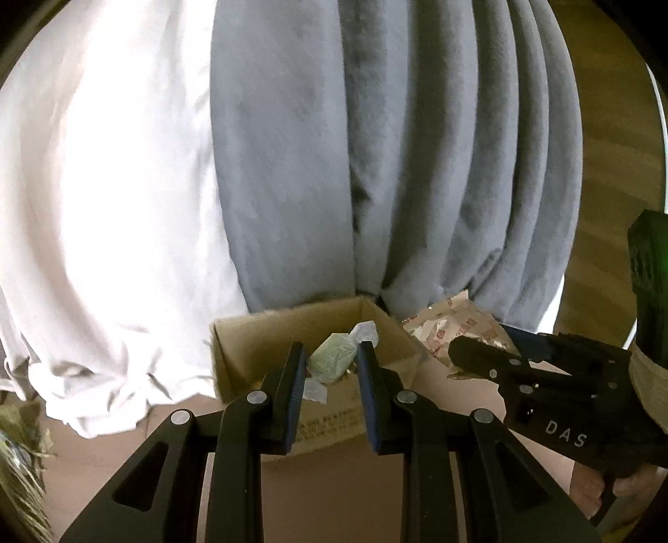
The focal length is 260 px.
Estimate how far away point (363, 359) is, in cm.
10.6
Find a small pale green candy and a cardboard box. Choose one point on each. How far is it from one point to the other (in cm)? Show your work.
Small pale green candy: at (330, 361), depth ≈ 12.1 cm
Cardboard box: at (251, 346), depth ≈ 35.0 cm
Difference across the image ≈ 12.6 cm
Depth difference = 35.0 - 12.1 = 22.9 cm
Total distance = sqrt(difference across the image^2 + depth difference^2) = sqrt(12.6^2 + 22.9^2) = 26.1 cm
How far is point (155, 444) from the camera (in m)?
0.051
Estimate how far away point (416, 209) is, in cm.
32.0
